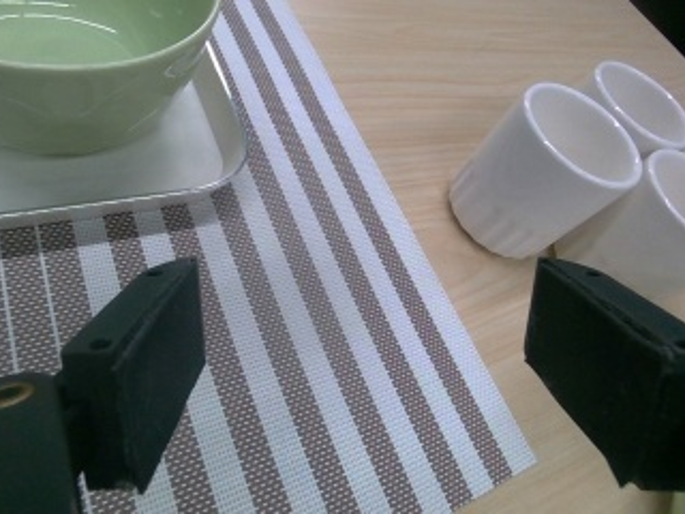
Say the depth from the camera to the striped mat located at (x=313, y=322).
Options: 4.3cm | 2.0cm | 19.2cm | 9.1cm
19.2cm
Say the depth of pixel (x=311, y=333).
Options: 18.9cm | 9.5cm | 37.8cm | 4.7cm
18.9cm
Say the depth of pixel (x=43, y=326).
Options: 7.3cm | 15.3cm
15.3cm
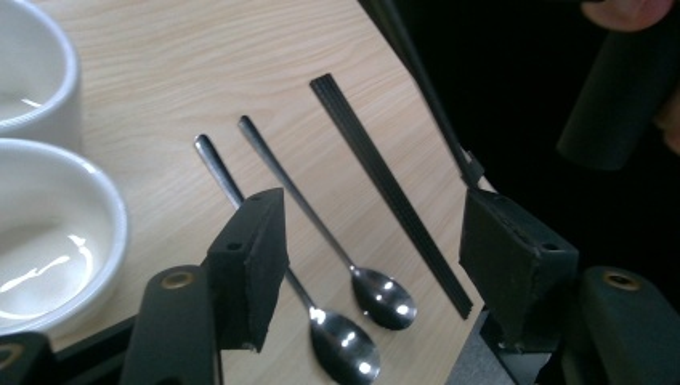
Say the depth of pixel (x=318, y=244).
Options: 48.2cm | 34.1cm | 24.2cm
24.2cm
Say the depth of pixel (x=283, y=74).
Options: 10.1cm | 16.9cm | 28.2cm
28.2cm
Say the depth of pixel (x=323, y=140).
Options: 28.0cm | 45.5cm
28.0cm
